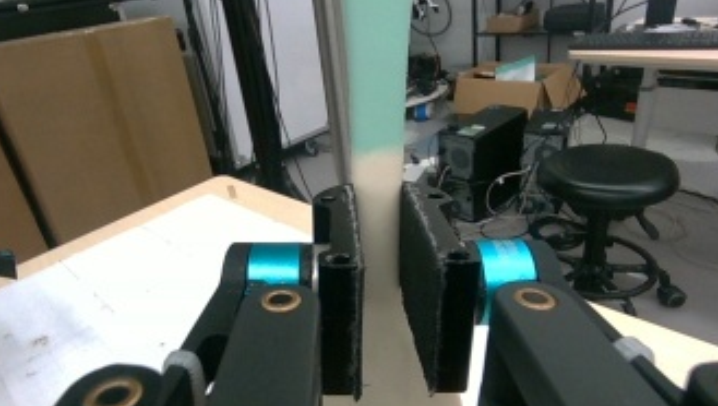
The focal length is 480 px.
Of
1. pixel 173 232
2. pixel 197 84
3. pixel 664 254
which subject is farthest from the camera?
pixel 197 84

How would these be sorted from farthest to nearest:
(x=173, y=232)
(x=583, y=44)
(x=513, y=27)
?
(x=513, y=27) > (x=583, y=44) > (x=173, y=232)

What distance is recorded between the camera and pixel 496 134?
6.063 feet

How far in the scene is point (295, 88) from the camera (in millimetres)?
2629

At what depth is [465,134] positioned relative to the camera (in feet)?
5.96

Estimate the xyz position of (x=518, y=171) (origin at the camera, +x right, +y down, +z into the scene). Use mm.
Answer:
(649, -129, 1988)

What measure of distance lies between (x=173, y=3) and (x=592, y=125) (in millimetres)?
2336

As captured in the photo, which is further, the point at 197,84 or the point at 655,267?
the point at 197,84

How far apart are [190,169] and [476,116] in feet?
4.35

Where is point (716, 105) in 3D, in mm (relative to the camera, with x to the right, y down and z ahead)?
(1185, -322, 1646)

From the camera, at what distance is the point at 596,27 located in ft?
9.55

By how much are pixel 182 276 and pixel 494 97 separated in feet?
8.09

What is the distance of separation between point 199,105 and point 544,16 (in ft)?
7.40

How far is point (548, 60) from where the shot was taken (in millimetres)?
3281

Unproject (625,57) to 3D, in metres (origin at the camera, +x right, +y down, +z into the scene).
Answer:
(0.777, -0.425, 1.436)

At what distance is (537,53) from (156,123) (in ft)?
8.39

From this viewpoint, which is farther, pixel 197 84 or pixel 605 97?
pixel 605 97

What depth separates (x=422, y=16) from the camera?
3400 mm

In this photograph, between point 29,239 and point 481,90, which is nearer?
point 29,239

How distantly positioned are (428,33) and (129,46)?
7.806ft

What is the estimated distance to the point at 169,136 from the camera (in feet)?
6.93

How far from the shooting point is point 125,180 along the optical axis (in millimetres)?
2003

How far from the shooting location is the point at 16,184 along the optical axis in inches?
68.62
